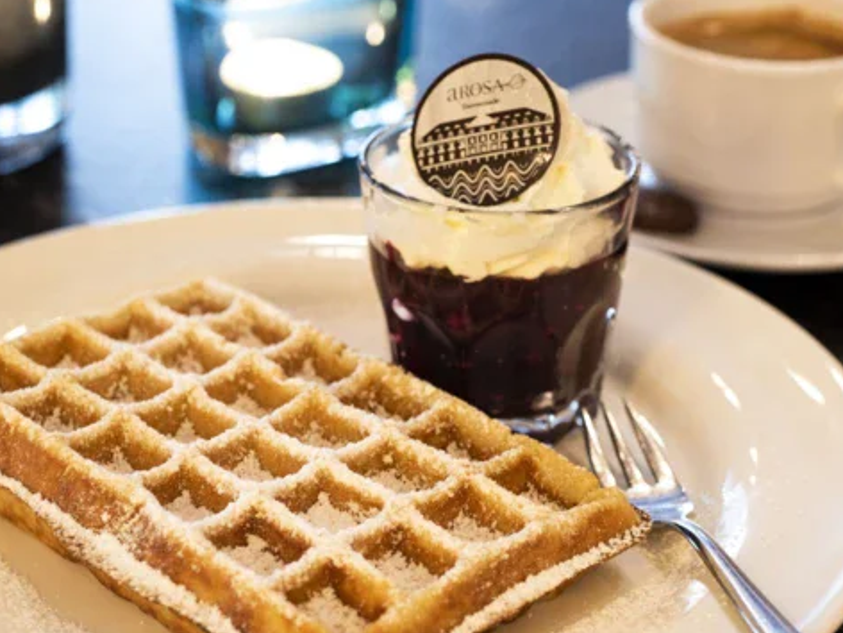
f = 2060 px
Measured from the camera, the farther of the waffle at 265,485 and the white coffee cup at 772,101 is the white coffee cup.
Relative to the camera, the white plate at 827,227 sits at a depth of 62.4 cm.
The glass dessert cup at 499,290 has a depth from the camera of 51.0 cm.
